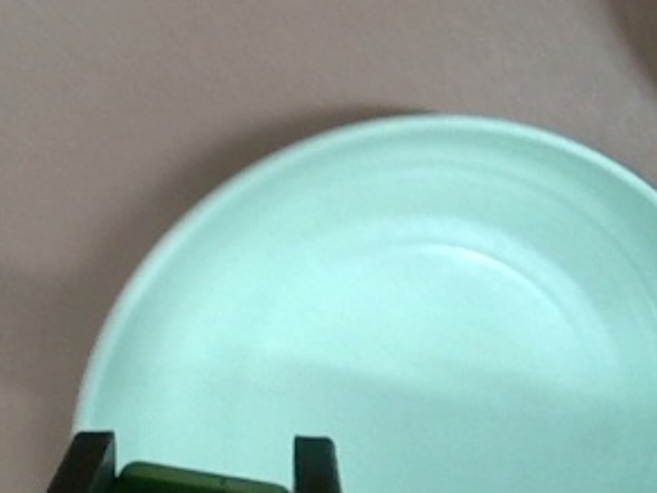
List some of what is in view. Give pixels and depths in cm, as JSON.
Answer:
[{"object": "green plate", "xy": [430, 307], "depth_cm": 26.5}]

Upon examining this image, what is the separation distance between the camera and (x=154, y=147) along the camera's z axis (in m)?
0.25

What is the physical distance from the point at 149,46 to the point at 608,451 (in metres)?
0.19

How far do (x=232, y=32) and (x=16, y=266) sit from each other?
9.2 cm

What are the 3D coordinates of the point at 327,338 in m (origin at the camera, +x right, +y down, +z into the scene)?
(-0.001, 0.027, 0.262)

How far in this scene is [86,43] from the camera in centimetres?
23.8

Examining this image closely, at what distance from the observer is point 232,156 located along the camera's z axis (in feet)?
0.82

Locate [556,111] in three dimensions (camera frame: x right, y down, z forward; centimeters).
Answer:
(6.8, -4.1, 26.4)

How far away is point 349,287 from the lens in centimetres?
25.9

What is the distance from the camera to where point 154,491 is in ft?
0.49

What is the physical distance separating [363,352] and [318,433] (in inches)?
1.11

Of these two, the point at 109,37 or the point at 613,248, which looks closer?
the point at 109,37

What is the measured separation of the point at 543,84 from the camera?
26.2 cm

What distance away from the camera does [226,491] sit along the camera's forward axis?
147 millimetres

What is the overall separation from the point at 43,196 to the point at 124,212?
24 millimetres

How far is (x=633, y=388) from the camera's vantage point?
277mm

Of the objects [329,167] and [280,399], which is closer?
[329,167]
